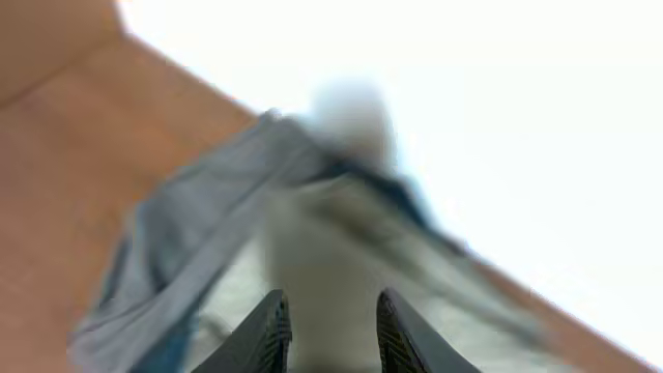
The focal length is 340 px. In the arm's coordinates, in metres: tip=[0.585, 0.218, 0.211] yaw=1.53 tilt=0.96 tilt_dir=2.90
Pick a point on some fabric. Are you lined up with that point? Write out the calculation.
Fabric: pixel (192, 226)
Where the gripper would land if lowered straight down: (260, 341)
Error right in the picture: about -0.069 m
Error up in the picture: about 0.086 m
Picture right, in the arm's axes = (cos(yaw), sin(yaw)) = (cos(1.53), sin(1.53)) = (0.041, 0.999)
Picture up, in the arm's axes = (-sin(yaw), cos(yaw)) = (-0.999, 0.041)
Move = error right * picture right + error up * picture up = -0.069 * (0.041, 0.999) + 0.086 * (-0.999, 0.041) = (-0.089, -0.065) m
New position = tip + move = (0.585, 0.218) + (-0.089, -0.065) = (0.496, 0.153) m
Length of the move = sqrt((-0.089)^2 + (-0.065)^2) = 0.110 m
Lined up (within 0.02 m)? 0.110 >= 0.02, so no
